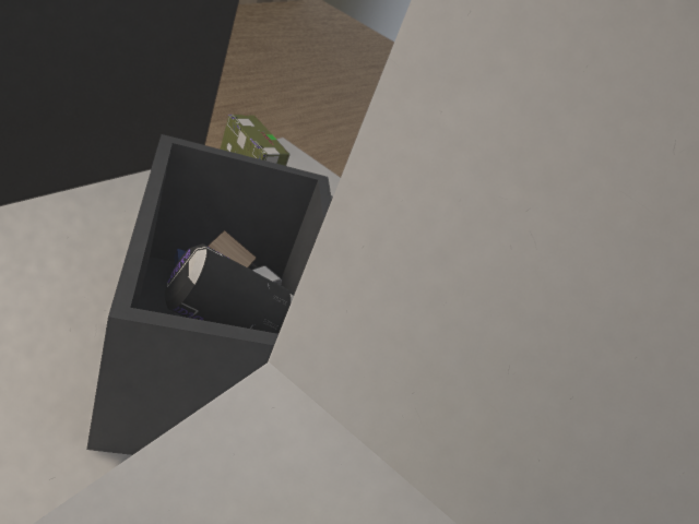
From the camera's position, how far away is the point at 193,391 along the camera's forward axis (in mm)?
508

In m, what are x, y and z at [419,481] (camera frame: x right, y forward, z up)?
(0.034, 0.297, -0.108)

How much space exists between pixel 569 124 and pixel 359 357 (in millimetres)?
144

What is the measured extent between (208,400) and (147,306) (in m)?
0.225

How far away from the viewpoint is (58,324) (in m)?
0.637

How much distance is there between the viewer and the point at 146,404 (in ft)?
1.679

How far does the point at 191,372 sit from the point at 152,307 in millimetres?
233

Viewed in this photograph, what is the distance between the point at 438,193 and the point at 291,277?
20.78 inches

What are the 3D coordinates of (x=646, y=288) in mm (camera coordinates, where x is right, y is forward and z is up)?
(101, 209, -9)

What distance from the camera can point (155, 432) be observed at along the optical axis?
53.6cm

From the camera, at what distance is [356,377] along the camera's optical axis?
0.298 m

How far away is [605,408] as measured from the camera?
0.760 feet

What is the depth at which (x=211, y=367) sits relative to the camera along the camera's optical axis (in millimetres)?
492

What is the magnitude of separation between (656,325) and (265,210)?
0.577 m

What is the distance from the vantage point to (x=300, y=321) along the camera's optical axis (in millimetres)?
307

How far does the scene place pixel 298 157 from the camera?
1.125 meters

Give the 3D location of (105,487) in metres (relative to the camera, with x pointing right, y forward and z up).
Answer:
(-0.100, 0.246, -0.092)
